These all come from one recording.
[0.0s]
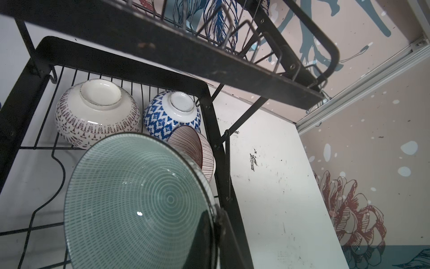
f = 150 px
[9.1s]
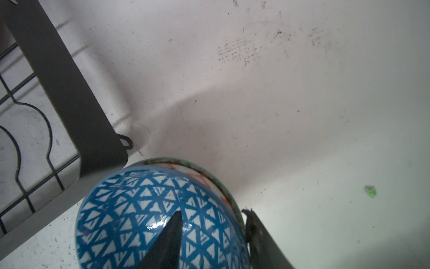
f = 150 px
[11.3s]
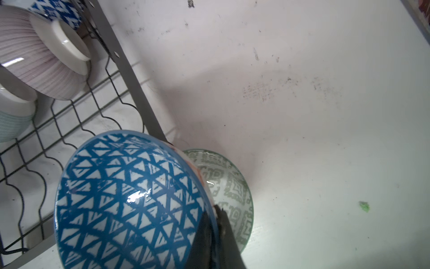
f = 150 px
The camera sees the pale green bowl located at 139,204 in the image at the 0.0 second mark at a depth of 13.3 cm.
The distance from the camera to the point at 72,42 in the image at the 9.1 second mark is 17.6 cm.
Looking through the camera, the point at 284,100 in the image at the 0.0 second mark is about 12.7 cm away.
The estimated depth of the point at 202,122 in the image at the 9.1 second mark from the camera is 16.6 cm.
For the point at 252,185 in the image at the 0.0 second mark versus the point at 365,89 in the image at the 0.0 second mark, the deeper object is the point at 365,89 in the image at the 0.0 second mark.
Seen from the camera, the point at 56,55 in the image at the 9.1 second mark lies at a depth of 13.2 cm.
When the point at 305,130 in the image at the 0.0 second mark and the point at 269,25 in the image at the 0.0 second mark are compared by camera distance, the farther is the point at 305,130 in the image at the 0.0 second mark.
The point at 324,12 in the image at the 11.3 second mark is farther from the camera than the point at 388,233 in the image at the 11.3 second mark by 5.0 cm.
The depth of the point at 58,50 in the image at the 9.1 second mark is 13.9 cm.
